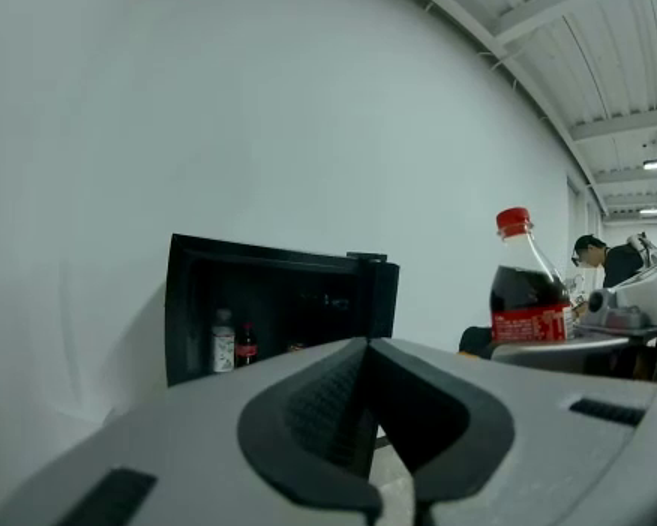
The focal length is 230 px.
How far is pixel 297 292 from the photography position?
25.35 inches

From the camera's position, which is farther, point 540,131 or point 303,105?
point 540,131

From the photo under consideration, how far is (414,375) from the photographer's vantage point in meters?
0.078

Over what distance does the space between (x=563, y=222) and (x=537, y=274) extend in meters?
3.181

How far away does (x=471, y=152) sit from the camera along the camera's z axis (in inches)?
42.35

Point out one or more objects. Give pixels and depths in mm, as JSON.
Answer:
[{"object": "cola bottle", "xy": [527, 288], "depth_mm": 124}, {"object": "fridge", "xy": [270, 316], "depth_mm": 643}]

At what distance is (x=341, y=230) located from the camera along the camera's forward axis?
2.705 feet

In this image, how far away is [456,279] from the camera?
1.091 meters

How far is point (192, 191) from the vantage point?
0.637m

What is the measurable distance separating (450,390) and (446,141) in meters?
1.292

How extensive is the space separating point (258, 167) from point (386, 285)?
0.563 metres

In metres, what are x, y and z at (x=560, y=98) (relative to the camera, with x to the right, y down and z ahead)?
(2.460, -1.752, 1.263)

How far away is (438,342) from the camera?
3.557ft

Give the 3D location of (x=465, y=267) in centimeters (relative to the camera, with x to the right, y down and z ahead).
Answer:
(75.2, 4.1, 111.2)

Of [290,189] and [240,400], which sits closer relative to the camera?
[240,400]

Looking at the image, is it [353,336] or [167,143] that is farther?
[167,143]

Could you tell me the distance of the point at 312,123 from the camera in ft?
2.437

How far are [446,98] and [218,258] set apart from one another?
1402 mm
